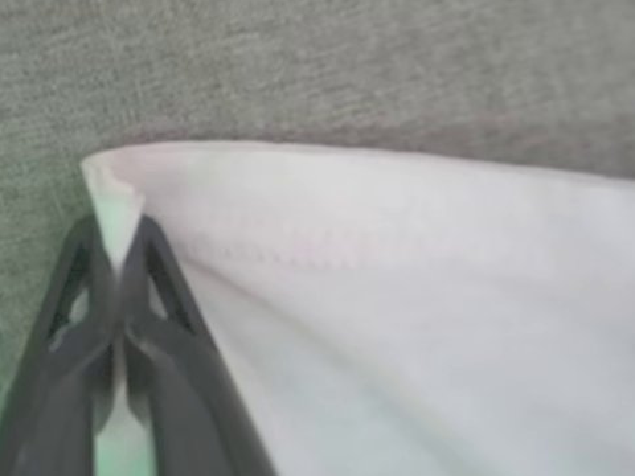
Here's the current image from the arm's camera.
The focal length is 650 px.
the surface at <548, 94> depth value (centimetres)	12.3
the surface at <589, 427> depth (from camera) (centimetres)	12.6
the garment at <470, 366> distance to camera (centimetres)	11.8
range the surface at <548, 94> to the garment at <470, 366> (centimetres)	4.8
the surface at <306, 103> distance from lens (centimetres)	10.9
estimated depth of the surface at <617, 377> (centimetres)	12.6
the surface at <566, 131> depth (centimetres)	12.6
the surface at <519, 208> depth value (centimetres)	11.7
